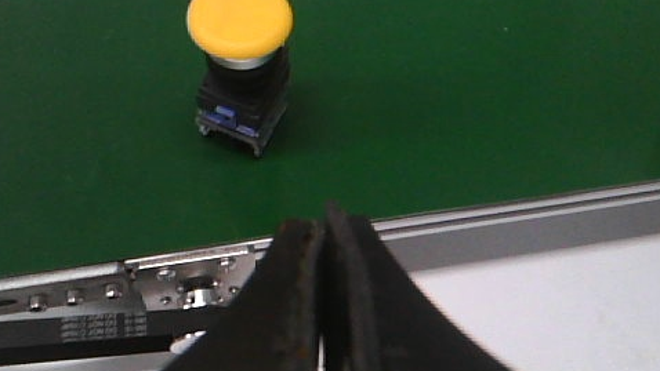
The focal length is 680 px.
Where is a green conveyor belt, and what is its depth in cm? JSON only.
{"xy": [489, 76], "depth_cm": 33.2}
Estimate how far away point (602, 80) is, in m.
0.335
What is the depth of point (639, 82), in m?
0.336
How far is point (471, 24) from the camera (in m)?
0.349
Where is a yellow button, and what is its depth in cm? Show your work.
Location: (240, 19)
Endpoints: (187, 17), (292, 17)
Span in the image = 292 - 187 = 105 px
True span ≈ 3.7 cm
Distance = focal length × true span / span in the image = 680 × 3.7 / 105 = 24.0 cm
